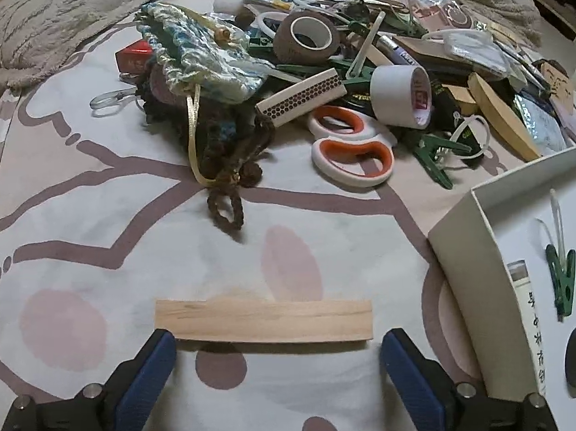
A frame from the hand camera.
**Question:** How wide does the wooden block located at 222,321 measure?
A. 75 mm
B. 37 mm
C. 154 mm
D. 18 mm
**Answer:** D.

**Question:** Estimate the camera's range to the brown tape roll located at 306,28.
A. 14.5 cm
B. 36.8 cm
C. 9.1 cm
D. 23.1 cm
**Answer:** A.

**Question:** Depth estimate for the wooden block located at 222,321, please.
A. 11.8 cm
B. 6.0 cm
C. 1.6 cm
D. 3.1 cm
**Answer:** A.

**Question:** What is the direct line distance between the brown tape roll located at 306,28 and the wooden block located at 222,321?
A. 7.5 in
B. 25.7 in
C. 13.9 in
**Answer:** A.

